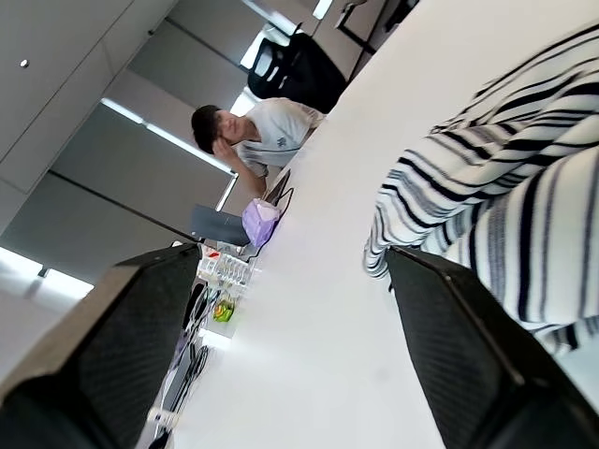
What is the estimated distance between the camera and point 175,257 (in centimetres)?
8.2

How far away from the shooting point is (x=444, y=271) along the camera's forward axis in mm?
68

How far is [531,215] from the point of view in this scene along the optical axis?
0.362ft

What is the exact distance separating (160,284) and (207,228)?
3.220 feet

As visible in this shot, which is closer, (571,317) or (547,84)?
(571,317)

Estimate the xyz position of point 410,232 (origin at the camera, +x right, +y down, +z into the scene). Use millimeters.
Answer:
(75, -6, 196)

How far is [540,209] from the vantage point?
0.355 feet

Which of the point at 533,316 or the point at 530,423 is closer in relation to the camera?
the point at 530,423

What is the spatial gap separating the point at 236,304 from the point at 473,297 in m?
0.79

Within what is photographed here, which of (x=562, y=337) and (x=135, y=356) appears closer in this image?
(x=135, y=356)

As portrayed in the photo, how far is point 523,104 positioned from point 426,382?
0.657 feet

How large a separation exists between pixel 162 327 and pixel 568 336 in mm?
145

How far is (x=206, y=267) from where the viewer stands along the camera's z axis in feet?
2.43

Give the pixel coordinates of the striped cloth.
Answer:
(505,187)

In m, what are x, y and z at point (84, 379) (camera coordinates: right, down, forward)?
(-0.039, 0.025, 0.050)

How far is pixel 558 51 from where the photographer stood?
0.589ft

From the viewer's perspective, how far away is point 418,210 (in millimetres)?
186

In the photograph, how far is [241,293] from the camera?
80.2 cm
